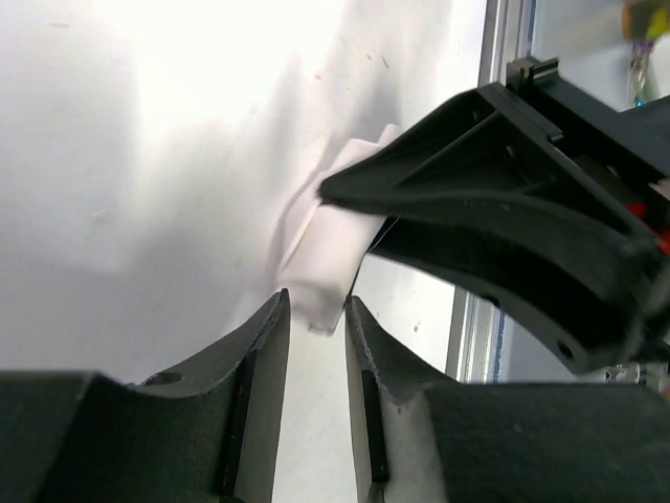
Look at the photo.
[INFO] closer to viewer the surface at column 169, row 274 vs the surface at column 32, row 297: surface at column 32, row 297
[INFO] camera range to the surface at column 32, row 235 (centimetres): 12.0
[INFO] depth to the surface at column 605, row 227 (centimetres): 10.6
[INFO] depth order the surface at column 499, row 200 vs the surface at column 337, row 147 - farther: surface at column 337, row 147
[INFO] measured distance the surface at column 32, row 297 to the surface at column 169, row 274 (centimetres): 4.2
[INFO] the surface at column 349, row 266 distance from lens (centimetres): 16.2
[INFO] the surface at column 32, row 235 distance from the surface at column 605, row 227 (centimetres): 16.0
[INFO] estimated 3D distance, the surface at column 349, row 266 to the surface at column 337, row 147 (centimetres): 7.5
